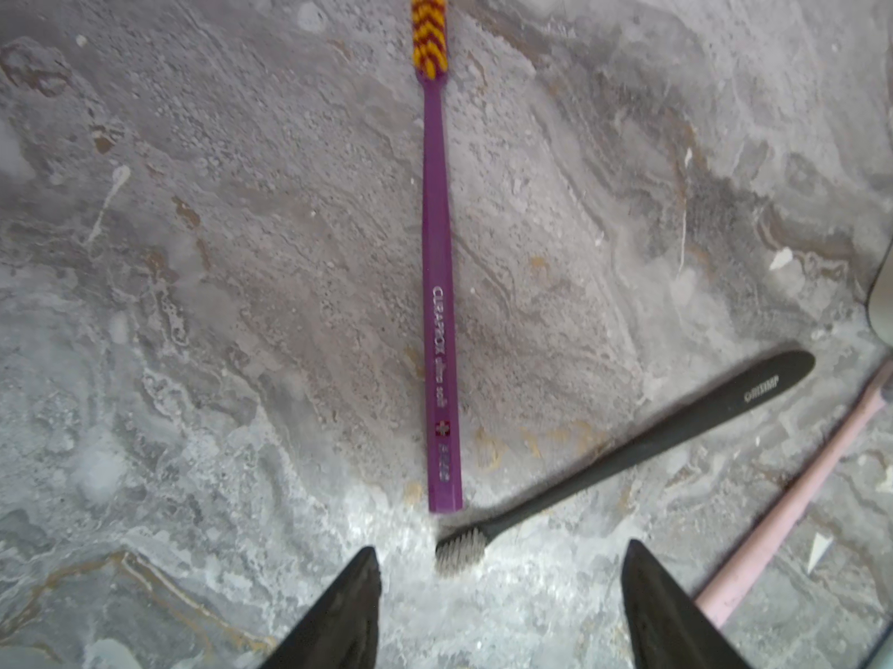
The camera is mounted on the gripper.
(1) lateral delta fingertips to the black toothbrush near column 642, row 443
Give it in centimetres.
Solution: 6.0 cm to the right.
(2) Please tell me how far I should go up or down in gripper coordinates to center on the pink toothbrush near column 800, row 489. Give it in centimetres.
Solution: 4.4 cm down.
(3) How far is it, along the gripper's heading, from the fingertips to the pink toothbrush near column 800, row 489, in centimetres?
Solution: 6.3 cm.
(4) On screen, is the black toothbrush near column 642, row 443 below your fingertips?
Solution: No.
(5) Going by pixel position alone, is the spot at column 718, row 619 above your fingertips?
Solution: No.
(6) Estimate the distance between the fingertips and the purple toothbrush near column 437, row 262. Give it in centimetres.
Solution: 9.6 cm.
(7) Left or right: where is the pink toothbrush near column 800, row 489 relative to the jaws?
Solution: Right.
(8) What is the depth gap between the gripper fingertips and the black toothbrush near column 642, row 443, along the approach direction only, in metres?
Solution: 0.063 m.
